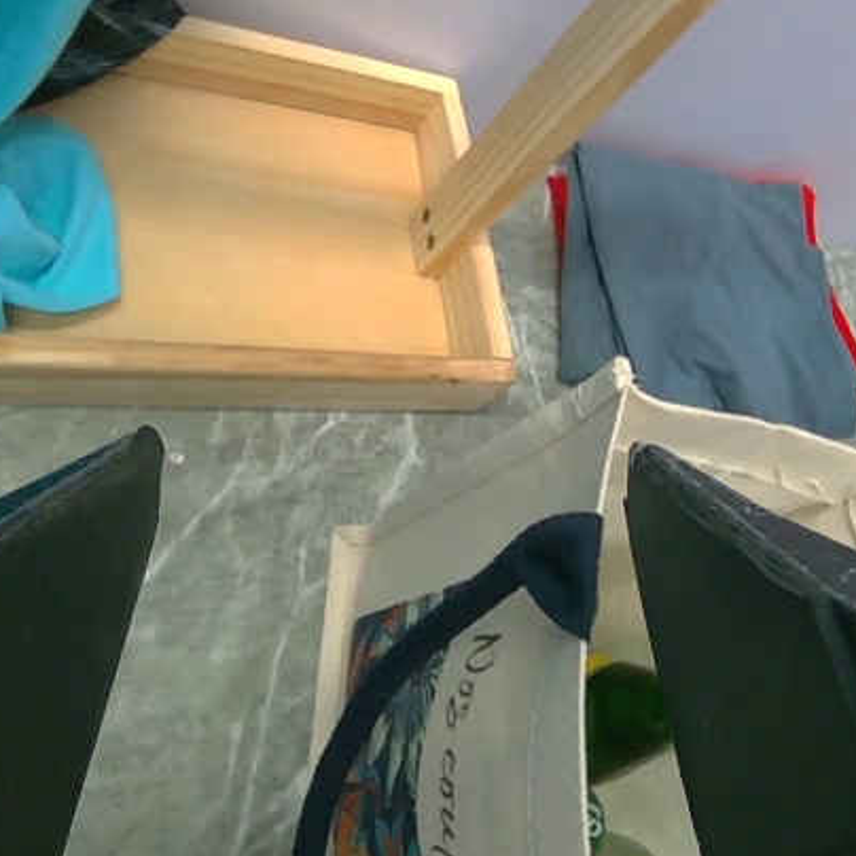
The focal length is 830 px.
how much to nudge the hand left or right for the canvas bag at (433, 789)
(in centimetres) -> 1.0 cm right.
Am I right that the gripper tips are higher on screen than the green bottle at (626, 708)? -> Yes.
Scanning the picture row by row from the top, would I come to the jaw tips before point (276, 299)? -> No.
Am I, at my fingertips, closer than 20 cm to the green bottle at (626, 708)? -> No
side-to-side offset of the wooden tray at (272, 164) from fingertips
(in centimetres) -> Maybe 9.9 cm left.
